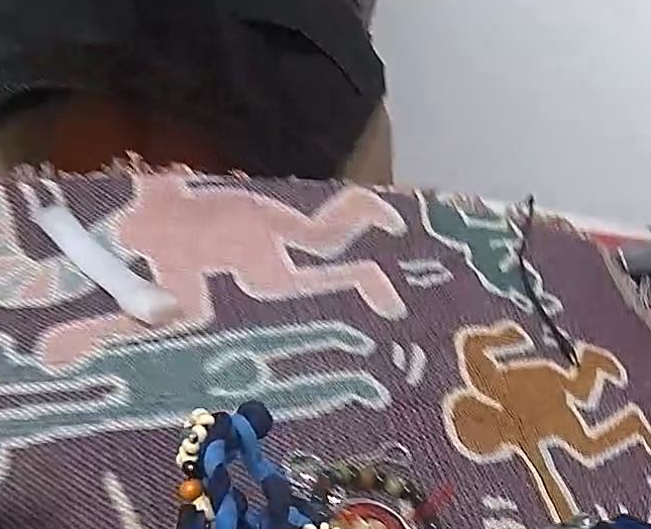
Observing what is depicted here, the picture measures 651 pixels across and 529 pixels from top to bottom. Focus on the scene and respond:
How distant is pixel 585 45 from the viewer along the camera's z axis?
41.74 inches

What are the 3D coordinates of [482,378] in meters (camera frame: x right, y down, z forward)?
(0.100, 0.068, 0.377)

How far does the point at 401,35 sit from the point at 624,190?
832mm

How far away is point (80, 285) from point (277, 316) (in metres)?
0.119

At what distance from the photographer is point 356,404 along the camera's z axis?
329 millimetres

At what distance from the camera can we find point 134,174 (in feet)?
1.358

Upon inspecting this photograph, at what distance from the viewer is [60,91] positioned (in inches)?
19.49

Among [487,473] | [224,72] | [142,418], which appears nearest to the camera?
[142,418]

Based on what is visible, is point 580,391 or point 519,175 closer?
point 580,391

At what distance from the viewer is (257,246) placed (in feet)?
1.379

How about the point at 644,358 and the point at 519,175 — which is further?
the point at 519,175

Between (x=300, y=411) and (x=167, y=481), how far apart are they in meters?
0.083

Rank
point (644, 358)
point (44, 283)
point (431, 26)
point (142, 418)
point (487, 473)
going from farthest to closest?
point (431, 26)
point (644, 358)
point (44, 283)
point (487, 473)
point (142, 418)

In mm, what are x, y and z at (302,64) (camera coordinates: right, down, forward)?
(-19, -205, 612)

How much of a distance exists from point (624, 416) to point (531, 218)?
0.226 meters

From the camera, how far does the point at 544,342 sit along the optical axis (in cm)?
42.7

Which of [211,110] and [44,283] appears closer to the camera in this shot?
[44,283]

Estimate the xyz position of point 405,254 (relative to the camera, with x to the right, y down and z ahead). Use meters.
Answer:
(0.059, -0.008, 0.460)

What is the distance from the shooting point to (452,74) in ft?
4.700

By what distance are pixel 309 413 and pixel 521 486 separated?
0.125m

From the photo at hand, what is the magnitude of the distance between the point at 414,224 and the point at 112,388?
0.908 ft

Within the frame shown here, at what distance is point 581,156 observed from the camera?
1.097m

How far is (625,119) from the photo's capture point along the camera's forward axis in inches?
39.21
